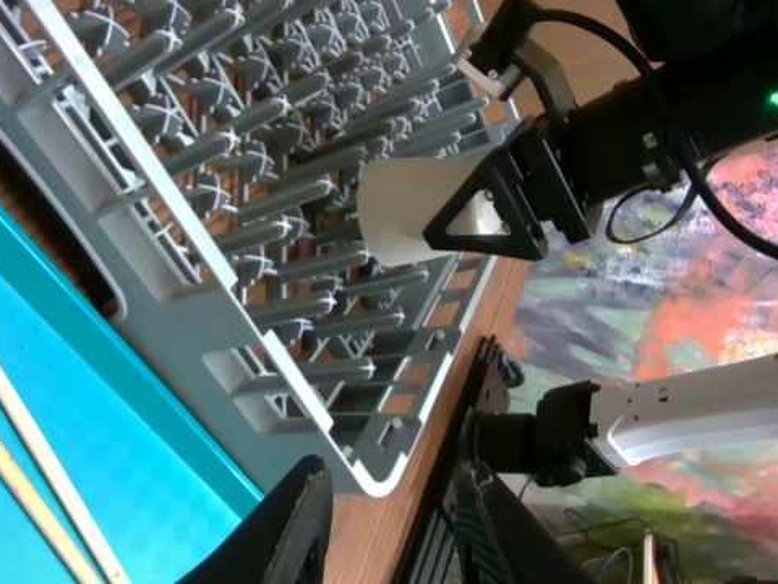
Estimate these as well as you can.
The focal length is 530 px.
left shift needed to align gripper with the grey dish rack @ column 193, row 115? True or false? True
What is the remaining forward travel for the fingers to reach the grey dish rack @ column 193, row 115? Around 0.297 m
